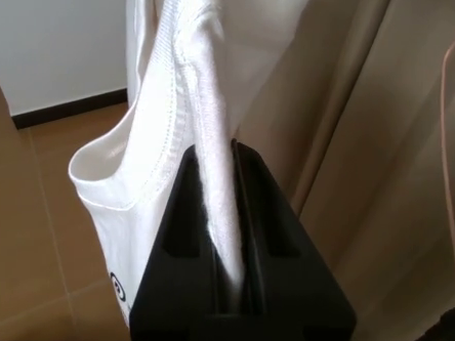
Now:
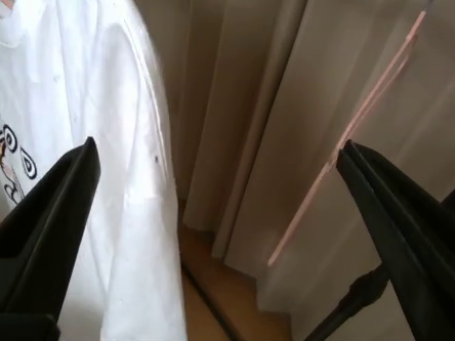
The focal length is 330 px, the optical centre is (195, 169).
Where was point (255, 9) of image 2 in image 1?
[329, 12]
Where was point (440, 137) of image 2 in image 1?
out of view
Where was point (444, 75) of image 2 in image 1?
out of view
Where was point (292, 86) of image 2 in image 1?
[367, 93]
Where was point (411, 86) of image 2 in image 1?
out of view
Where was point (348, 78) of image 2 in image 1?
[436, 85]
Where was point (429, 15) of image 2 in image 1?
out of view
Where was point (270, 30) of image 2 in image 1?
[343, 33]
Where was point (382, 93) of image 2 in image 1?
out of view
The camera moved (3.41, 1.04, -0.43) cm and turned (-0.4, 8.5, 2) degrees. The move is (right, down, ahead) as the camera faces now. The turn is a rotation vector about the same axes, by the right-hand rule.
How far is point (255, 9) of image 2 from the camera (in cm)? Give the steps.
In image 1: (329, 12)
Lens distortion: small
With the camera's turn undone = (329, 12) rotated by (0.4, -8.5, -2) degrees = (270, 13)
Disparity in x = 270 - 255 = 15 px
Pixels from centre = 270 - 195 = 75 px
Depth = (focal length * move right - pixels from centre * move ahead) / disparity = (330 * 3.41 - 75 * (-0.43)) / 15 = (1125.3 - (-32.25)) / 15 = 1157.55 / 15 = 77.2 cm
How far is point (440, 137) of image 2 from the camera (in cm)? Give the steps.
In image 1: out of view, so can't triangulate
Depth by eye ~ 54.3 cm
